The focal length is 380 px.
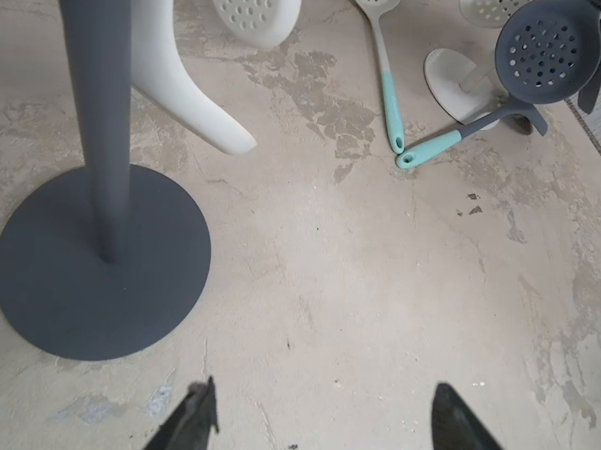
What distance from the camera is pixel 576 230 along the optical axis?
0.514 metres

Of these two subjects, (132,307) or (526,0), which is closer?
(132,307)

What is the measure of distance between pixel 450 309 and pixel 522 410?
0.110 m

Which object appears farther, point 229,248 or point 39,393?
point 229,248

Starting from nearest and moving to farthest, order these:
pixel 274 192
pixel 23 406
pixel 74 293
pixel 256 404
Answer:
pixel 23 406 < pixel 74 293 < pixel 256 404 < pixel 274 192

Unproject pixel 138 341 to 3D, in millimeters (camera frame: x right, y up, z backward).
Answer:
(-110, -73, -277)

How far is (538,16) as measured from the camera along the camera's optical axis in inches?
14.71

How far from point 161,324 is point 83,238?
0.080 meters

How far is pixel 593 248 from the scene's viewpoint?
0.513 m

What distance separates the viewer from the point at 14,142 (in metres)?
0.294

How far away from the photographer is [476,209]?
1.489ft

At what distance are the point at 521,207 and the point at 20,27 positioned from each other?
573 mm

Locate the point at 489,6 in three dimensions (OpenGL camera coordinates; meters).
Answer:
(0.233, 0.254, -0.432)

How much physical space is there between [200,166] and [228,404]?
180 millimetres

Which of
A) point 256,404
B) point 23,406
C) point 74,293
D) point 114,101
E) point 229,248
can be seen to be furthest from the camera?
point 229,248

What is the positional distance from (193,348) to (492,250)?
34.2 centimetres

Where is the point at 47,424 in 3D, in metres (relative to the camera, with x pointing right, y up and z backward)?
(-0.150, -0.110, -0.249)

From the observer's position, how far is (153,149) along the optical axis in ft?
1.084

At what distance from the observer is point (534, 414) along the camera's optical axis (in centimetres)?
37.9

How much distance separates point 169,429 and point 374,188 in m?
0.353

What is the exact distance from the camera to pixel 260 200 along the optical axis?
352 mm

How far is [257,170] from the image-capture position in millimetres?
361
